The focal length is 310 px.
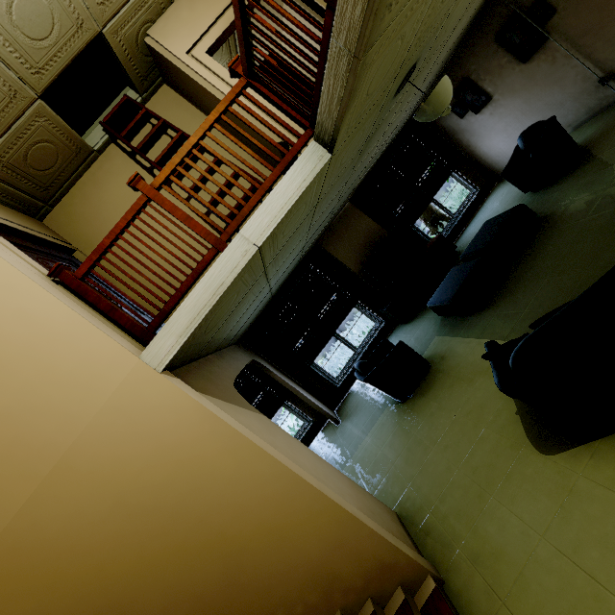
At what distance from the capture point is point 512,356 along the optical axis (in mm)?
2150

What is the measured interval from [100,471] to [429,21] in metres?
4.31

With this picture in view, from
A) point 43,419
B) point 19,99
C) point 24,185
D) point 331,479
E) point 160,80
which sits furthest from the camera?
point 160,80

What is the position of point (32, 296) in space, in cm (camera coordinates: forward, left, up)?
(230, 206, 8)

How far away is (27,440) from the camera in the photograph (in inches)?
88.4

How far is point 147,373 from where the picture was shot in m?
2.34

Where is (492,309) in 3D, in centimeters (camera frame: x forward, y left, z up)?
(440, -265, -3)

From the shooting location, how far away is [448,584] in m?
2.42

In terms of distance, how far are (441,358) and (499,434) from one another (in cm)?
186

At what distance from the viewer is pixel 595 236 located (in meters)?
3.56

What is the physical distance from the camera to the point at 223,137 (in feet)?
15.0

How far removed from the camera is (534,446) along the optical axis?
2553 mm

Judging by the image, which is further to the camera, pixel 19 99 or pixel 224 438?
pixel 19 99

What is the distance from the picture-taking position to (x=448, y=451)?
335 centimetres

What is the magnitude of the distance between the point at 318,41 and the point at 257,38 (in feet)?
2.14

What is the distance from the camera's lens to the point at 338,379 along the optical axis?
745 cm

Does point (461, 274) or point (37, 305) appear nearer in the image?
point (37, 305)

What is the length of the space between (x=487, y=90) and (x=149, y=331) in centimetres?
790

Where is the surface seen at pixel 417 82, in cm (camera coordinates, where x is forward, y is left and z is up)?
(429, -153, 314)

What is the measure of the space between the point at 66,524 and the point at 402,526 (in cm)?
293

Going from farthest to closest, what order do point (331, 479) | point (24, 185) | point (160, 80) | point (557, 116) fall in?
point (557, 116)
point (160, 80)
point (24, 185)
point (331, 479)

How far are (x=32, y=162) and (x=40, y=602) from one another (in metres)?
4.33

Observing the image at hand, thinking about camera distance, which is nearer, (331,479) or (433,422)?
(331,479)
